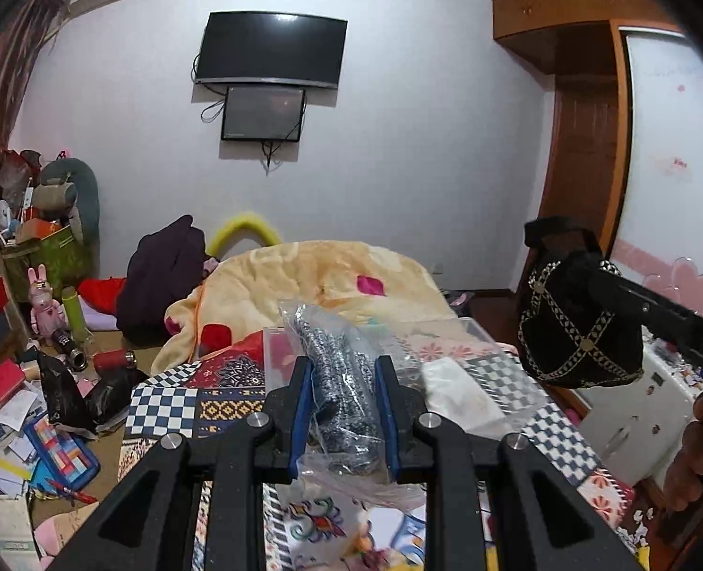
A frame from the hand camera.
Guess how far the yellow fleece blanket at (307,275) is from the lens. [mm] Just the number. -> 814
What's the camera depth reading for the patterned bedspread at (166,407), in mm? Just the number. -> 250
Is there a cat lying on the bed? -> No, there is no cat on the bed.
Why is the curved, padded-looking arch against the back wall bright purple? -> The arch against the back wall is actually yellow-green, not purple.
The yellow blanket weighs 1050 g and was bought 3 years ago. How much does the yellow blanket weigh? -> The yellow blanket weighs 1050 g.
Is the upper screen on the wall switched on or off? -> Switched off
